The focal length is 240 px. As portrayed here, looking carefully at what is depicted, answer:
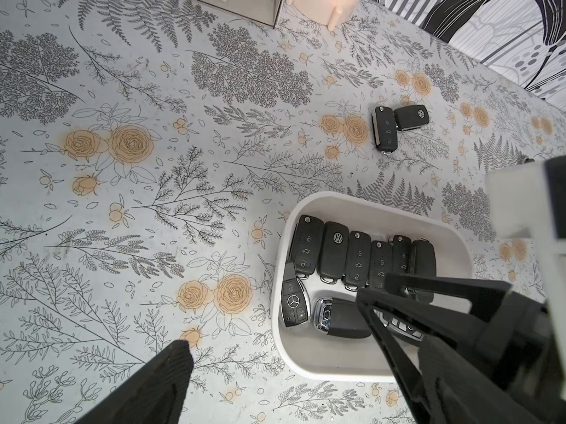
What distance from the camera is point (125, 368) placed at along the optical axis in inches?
9.07

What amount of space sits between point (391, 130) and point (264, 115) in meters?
0.186

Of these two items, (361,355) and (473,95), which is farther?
(473,95)

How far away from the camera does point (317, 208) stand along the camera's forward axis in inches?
10.81

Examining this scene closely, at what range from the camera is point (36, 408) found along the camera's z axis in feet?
0.695

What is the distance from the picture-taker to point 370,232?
31.7 centimetres

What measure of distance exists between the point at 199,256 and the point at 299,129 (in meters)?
0.195

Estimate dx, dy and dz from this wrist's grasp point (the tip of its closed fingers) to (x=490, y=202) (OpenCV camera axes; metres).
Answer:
(0.090, -0.055, 0.011)

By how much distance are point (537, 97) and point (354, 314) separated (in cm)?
70.6

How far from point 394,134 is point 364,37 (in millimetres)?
166

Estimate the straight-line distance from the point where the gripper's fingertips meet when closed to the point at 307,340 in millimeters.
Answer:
192

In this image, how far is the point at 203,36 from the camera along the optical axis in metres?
0.308

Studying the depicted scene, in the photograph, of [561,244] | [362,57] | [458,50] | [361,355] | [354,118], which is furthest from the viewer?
[458,50]

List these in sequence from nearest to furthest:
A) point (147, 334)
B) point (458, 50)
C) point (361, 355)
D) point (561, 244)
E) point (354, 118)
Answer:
point (561, 244)
point (147, 334)
point (361, 355)
point (354, 118)
point (458, 50)

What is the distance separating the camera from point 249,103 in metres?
0.309

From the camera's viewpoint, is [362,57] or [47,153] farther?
[362,57]

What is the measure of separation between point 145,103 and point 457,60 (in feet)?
1.780

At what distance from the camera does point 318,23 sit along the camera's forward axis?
0.360m

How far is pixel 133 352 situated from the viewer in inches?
9.21

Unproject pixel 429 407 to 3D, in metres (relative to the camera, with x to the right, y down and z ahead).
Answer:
(0.049, 0.061, 0.075)

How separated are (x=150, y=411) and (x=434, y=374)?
88mm

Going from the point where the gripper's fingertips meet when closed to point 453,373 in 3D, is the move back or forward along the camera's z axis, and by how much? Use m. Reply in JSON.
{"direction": "back", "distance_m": 0.030}

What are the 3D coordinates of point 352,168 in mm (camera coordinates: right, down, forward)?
(101, -58, 334)

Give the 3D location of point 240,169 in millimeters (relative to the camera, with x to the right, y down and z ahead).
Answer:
(-49, -48, 291)

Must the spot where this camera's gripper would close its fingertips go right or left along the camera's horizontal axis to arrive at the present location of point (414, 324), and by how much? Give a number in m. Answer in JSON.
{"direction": "right", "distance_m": 0.067}

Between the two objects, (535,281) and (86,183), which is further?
(535,281)

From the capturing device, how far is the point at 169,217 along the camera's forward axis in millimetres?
262
